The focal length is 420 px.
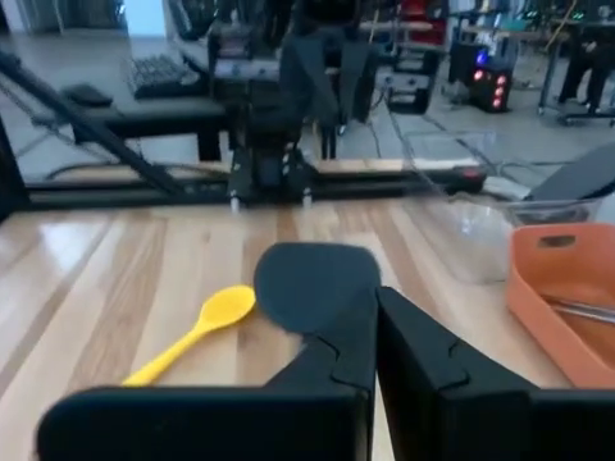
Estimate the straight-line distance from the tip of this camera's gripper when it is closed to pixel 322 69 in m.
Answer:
0.233

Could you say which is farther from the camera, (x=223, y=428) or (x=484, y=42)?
(x=484, y=42)

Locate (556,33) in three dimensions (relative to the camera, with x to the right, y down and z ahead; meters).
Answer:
(2.526, -1.996, 4.048)

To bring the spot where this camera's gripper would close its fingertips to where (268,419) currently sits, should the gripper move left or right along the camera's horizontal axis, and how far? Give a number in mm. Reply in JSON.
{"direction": "left", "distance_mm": 22}

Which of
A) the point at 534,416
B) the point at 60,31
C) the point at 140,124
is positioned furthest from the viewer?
the point at 60,31

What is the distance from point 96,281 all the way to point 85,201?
0.196m

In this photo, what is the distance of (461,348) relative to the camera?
0.225 feet

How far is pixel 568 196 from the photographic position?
430 mm

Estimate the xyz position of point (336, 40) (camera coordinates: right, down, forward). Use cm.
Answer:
(2.3, -14.8, 32.4)

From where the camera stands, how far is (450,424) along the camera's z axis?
0.174 feet

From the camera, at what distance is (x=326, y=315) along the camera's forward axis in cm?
40.3

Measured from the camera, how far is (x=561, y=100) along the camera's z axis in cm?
459.2

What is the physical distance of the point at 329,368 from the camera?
0.063 meters

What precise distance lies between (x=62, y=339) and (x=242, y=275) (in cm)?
17.9

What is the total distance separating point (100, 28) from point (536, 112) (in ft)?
17.389

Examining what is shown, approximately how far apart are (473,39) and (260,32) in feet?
16.800

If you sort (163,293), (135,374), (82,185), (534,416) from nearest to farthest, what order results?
(534,416), (135,374), (163,293), (82,185)

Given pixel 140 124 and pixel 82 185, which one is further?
pixel 140 124

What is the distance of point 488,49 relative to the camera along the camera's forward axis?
4501 millimetres

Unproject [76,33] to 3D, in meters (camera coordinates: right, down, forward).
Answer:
(-2.770, -2.365, 5.216)

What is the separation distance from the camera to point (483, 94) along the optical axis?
4659 millimetres

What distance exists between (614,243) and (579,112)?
194.31 inches

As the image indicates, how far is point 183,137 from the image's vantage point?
926 mm

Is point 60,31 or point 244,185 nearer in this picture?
point 244,185

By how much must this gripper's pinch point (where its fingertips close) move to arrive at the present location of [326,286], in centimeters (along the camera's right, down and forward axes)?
(0.1, 3.7, 31.4)

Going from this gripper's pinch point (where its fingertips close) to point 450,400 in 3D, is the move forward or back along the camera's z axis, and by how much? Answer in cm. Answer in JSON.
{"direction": "back", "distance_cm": 5.4}

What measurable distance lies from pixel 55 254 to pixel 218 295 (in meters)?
0.235
